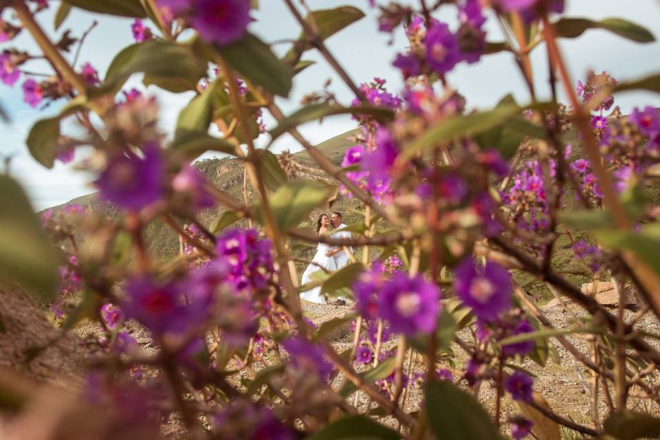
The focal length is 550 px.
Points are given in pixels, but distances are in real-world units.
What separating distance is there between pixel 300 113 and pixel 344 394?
59cm

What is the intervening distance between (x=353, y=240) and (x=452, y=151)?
528mm

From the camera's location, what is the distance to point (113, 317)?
6.49 ft

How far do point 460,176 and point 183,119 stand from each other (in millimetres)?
636

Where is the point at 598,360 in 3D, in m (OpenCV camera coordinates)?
(0.78, 0.41, 1.58)

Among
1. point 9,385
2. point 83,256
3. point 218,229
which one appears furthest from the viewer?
point 218,229

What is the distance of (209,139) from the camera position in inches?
33.3

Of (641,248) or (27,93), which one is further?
(27,93)

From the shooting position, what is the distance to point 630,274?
951 millimetres

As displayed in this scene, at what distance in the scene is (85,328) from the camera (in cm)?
581

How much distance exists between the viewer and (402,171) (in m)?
0.62

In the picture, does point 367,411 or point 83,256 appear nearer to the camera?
point 83,256

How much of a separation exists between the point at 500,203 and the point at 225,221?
0.69 m

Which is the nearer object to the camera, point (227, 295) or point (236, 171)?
point (227, 295)

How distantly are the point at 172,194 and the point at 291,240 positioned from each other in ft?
5.69

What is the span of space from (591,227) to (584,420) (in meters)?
2.67

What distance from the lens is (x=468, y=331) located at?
16.7 feet

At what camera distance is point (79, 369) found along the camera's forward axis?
1.42m

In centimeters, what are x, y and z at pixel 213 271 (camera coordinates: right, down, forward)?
(-11, 5, 53)

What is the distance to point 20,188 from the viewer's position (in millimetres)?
548

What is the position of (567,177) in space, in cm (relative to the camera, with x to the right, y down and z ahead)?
(55, -10, 127)

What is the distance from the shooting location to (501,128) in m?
1.03

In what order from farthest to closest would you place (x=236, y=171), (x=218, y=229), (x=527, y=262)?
(x=236, y=171)
(x=218, y=229)
(x=527, y=262)
